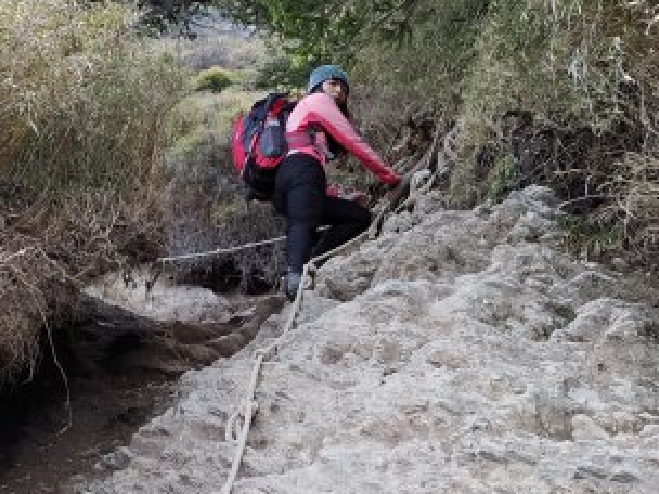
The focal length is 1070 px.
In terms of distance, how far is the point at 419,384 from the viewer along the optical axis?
16.1ft

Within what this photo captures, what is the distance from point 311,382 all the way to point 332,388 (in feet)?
0.44

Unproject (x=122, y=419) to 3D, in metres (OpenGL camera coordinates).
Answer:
(-1.29, -1.08, -6.58)

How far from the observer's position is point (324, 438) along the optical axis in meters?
4.80

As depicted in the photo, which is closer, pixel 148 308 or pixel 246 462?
pixel 246 462

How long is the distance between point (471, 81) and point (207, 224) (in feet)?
19.0

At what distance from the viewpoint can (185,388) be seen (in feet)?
19.6

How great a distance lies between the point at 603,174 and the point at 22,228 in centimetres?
330

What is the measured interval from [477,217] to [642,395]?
2.07 metres

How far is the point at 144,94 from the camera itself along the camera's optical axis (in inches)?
272

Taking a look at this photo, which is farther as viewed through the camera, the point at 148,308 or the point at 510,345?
the point at 148,308

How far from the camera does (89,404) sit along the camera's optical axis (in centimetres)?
682

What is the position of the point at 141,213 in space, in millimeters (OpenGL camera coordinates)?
(-1213, 216, -6889)

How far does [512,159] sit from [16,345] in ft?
10.5

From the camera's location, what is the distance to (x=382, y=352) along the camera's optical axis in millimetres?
5322

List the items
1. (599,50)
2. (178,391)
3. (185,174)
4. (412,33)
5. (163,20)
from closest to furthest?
(599,50) < (178,391) < (412,33) < (163,20) < (185,174)

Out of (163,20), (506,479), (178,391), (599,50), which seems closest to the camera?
(506,479)

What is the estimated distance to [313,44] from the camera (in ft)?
25.1

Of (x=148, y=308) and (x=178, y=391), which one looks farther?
(x=148, y=308)

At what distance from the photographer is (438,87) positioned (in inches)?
323

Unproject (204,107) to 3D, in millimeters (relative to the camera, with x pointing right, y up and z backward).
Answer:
(-1763, 1964, -15152)

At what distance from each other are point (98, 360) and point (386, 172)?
7.79 feet

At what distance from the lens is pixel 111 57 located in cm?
655
